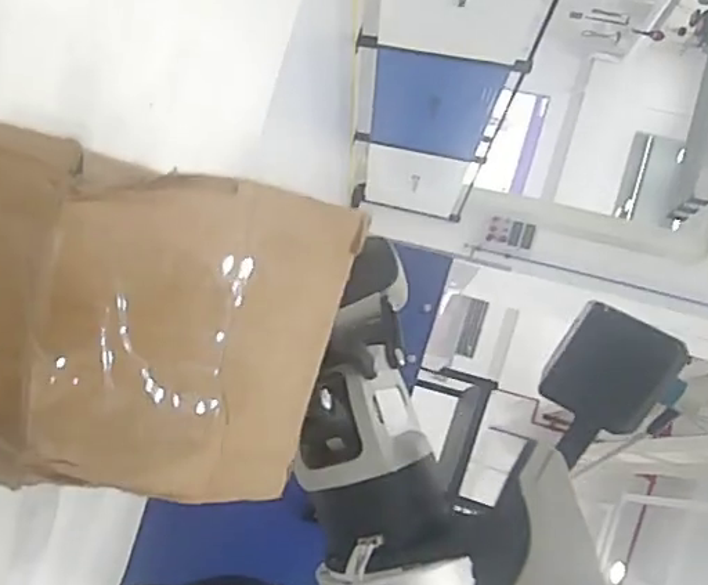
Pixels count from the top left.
Answer this for the image: the spot at pixel (392, 512) closer to the camera than the spot at pixel (313, 147)? Answer yes or no. -> Yes
How far back from the lens is the spot at pixel (445, 275) in m? -> 0.667 meters from the camera.
Of the spot at pixel (331, 129) and the spot at pixel (527, 508), is the latter farther from the camera? Answer yes or no. -> No
Work out how far the spot at pixel (602, 242) is from the camera's viewpoint. I need it in m. -> Roughly 6.245 meters from the viewpoint.
dist the spot at pixel (331, 129) to the spot at pixel (527, 508) in m? -> That's roughly 5.012 meters.
Measure the straight-line distance from the spot at pixel (313, 147) to the spot at pixel (445, 275). I need it in m. -> It comes to 4.006 meters.
